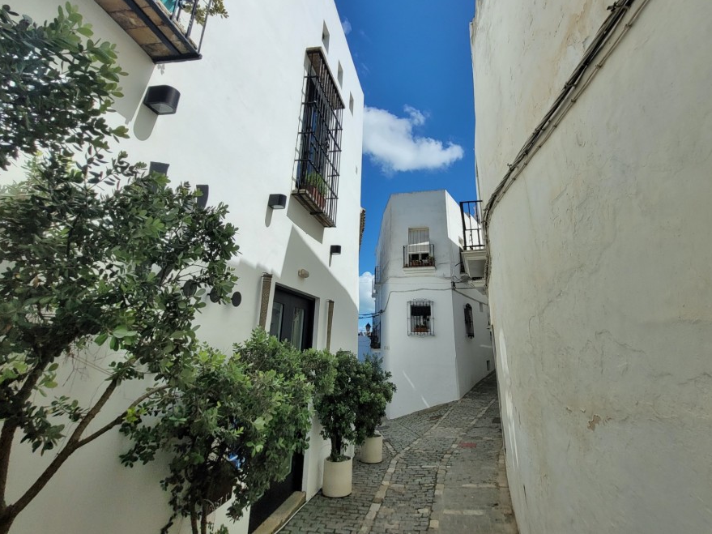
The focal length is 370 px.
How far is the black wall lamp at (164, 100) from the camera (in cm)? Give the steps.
Edges: (143, 99), (179, 99)
Physical span ≈ 26.4 cm
Span in the image = 179 − 143 = 36 px
Distance from the camera = focal length × physical span / span in the image = 370 × 26.4 / 36 = 271.3 cm
